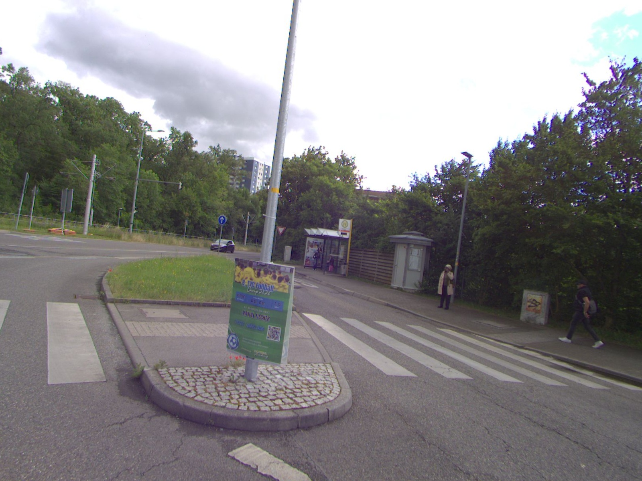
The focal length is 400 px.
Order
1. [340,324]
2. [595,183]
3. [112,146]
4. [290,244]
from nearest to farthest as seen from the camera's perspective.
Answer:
[340,324] < [595,183] < [290,244] < [112,146]

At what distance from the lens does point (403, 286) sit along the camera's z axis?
18640 mm

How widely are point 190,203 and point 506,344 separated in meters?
74.1

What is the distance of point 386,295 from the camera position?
1622cm

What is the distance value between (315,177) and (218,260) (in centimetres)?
1619

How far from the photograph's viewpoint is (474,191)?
19.3 metres

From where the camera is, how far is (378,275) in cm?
2213

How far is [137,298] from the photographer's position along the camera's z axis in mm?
7807

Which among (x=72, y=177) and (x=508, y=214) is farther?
(x=72, y=177)

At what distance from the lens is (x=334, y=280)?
823 inches

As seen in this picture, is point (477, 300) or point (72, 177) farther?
point (72, 177)

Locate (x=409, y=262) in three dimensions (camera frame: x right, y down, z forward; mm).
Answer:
(4135, 986, 18684)

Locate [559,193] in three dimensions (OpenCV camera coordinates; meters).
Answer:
(8.01, -1.51, 13.74)

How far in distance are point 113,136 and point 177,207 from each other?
16162mm

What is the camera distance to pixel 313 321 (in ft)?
29.3

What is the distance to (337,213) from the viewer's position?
1282 inches

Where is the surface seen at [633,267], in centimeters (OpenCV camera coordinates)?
(1038, 89, 1359)

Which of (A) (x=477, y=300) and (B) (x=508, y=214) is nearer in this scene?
(B) (x=508, y=214)

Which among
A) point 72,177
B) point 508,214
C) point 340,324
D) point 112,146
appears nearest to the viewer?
point 340,324

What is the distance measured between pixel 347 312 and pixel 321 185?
22256mm

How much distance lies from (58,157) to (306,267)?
204ft

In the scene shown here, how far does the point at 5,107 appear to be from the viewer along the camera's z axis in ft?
179

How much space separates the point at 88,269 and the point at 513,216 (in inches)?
575
